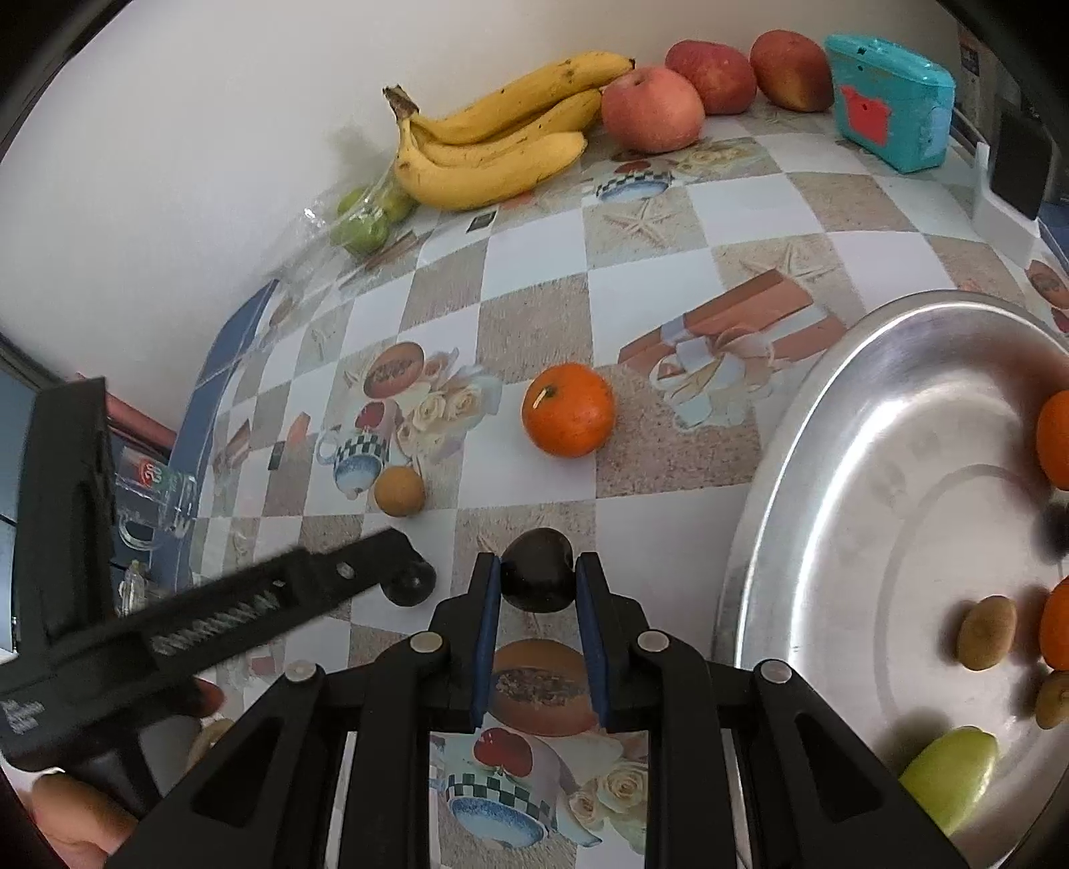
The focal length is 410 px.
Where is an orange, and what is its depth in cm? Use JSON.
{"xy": [569, 406], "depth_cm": 14.7}
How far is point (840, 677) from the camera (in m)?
0.094
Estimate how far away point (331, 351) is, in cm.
29.6
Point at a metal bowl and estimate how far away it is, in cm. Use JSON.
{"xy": [874, 480], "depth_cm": 10.9}
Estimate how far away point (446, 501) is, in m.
0.192
